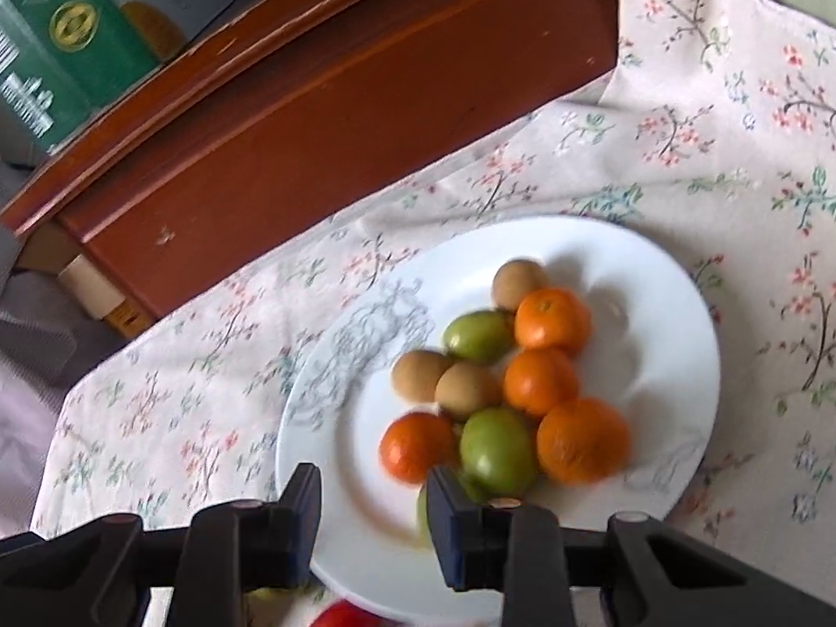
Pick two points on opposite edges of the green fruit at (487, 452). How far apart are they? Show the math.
True size ≈ 2.8 cm
Edges: (460, 452), (535, 452)
Size in the image = 535 − 460 = 75 px
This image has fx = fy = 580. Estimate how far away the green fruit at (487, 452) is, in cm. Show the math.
Depth = focal length × true size ÷ size in the image = 580 × 2.8 ÷ 75 = 21.7 cm
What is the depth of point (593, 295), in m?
0.253
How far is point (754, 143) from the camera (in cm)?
25.1
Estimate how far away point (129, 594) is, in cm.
7.5
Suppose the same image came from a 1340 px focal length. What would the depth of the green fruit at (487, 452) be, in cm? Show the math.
Depth = focal length × true size ÷ size in the image = 1340 × 2.8 ÷ 75 = 50.0 cm
